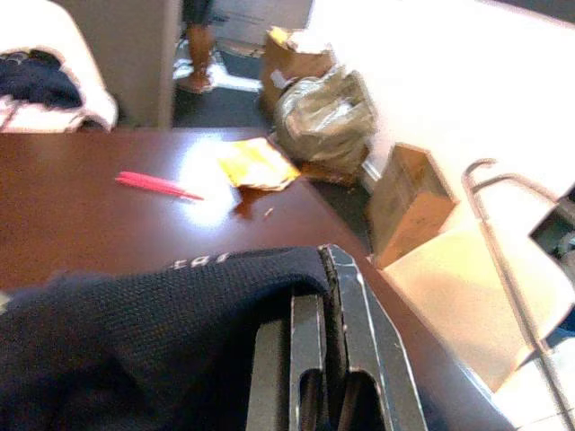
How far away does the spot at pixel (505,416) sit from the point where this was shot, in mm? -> about 390 mm
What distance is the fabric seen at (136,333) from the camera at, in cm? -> about 7 cm
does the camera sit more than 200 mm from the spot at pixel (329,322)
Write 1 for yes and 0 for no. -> 0
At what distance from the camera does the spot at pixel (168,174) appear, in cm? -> about 57 cm
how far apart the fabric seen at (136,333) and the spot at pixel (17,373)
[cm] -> about 4 cm
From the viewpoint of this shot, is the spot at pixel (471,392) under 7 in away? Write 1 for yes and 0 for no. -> 0
